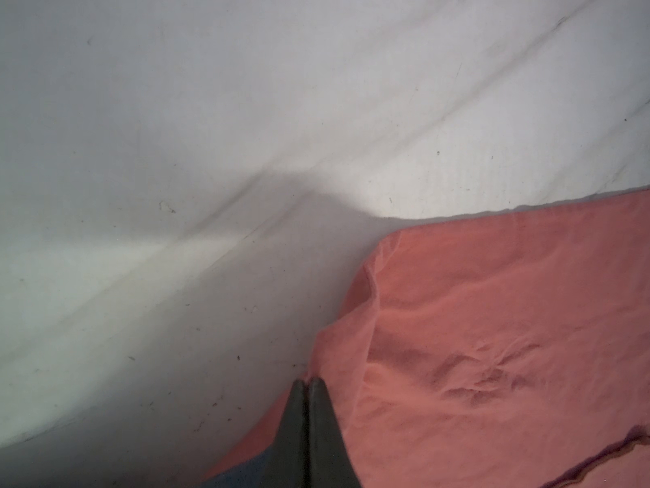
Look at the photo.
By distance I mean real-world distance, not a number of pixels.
Input: Measure how far the spot at pixel [288, 222] and the spot at pixel [50, 261] are from each other. Tell me briefly.
Output: Around 10.3 cm.
Input: In the actual world, the spot at pixel [276, 325] is how far from the spot at pixel [421, 268]? Tell me briefly.
Output: ~9.3 cm
Input: What's the camera's distance to the spot at pixel [50, 261]? Tell me briefly.
Output: 11.0 cm from the camera.
Input: How far into the scene is the spot at pixel [598, 99], counting from the camera? Answer in a sentence.
Output: Its depth is about 20.0 cm.
Input: Which has the larger depth value, the spot at pixel [276, 325] or the spot at pixel [520, 274]? Tell me briefly.
Output: Probably the spot at pixel [520, 274].
